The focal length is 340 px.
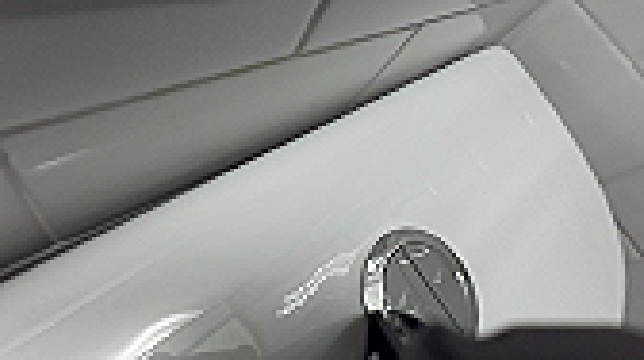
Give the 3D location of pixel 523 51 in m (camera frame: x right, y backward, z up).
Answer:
(0.187, -0.309, 0.125)

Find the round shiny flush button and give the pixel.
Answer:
(423,281)

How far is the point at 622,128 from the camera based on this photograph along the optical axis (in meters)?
0.271

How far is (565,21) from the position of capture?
0.947 ft

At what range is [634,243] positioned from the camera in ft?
0.953

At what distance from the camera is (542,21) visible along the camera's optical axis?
29.7 cm

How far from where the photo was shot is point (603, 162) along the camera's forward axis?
0.284 metres

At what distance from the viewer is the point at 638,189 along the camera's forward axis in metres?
0.274

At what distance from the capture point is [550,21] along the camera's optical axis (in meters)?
0.295

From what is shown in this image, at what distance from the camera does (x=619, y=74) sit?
0.886 ft
